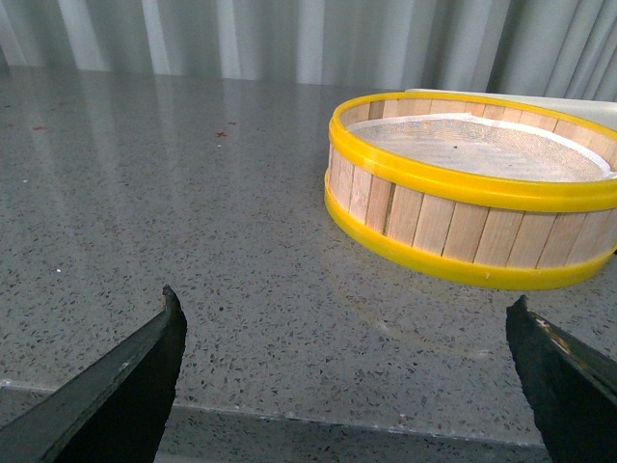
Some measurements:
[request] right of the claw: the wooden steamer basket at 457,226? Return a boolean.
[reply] true
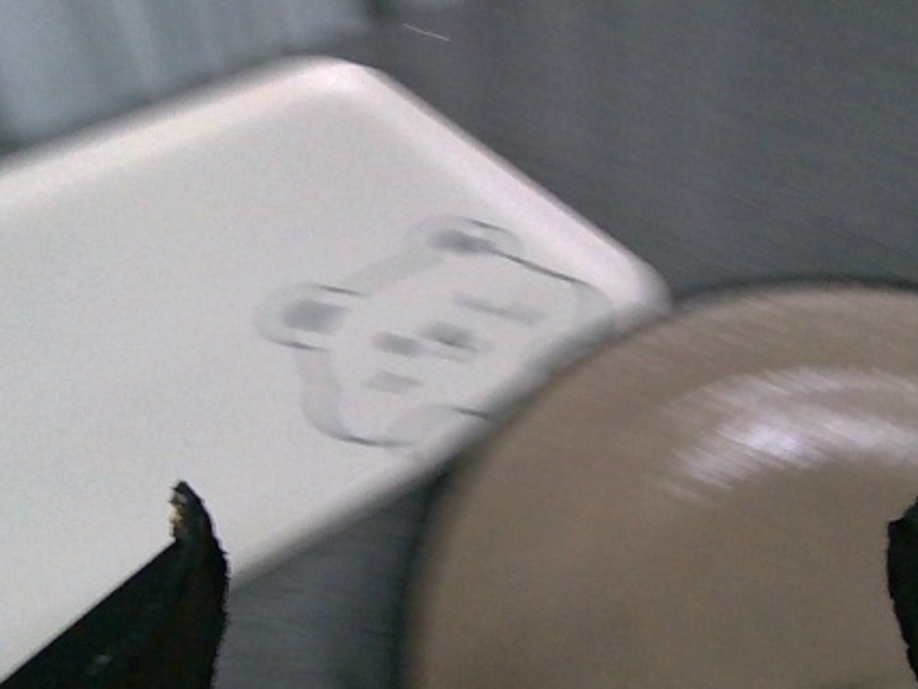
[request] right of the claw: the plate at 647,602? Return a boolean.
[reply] true
